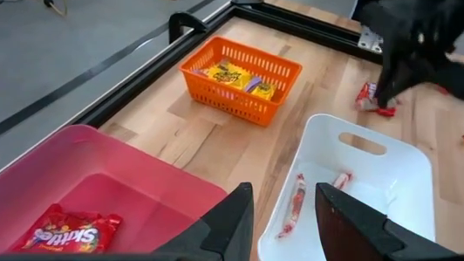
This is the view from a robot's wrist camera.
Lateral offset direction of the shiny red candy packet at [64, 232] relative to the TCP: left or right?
Left
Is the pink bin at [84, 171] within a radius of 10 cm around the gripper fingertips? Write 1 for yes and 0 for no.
0
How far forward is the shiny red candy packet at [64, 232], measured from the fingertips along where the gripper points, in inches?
4.7 in
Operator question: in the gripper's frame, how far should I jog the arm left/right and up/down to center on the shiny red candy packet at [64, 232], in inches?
Left: 7.6 in and down: 4.4 in
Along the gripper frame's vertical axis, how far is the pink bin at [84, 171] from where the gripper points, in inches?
Down: 3.1 in
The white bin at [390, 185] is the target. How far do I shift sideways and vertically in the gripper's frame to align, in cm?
Right: 15.0 cm and down: 11.0 cm
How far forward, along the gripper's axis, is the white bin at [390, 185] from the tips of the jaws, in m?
0.213 m
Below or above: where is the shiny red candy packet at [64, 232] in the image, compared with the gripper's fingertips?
Below
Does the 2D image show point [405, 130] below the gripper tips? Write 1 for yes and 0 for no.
0
